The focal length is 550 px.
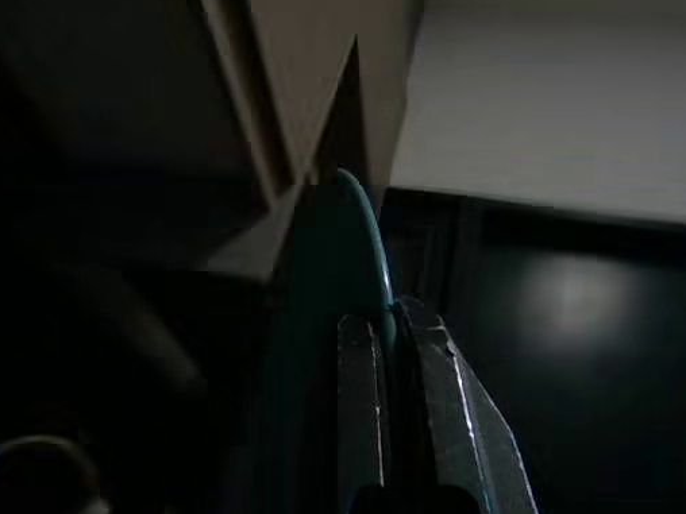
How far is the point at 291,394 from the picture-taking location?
183 mm

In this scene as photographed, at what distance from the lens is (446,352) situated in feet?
0.26

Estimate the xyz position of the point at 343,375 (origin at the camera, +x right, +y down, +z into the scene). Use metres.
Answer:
(0.000, 0.018, 0.083)

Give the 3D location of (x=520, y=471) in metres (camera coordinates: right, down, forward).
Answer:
(0.022, 0.026, 0.068)

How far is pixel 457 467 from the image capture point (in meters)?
0.07

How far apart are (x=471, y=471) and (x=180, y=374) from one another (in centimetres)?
88.9

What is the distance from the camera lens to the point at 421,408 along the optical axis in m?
0.07

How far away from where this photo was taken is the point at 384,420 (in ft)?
0.26

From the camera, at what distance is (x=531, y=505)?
64 mm

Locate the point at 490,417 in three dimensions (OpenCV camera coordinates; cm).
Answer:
(1.9, 2.1, 7.2)

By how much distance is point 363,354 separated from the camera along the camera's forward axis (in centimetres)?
8.8

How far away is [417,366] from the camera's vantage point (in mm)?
77

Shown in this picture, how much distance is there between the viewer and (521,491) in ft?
0.21
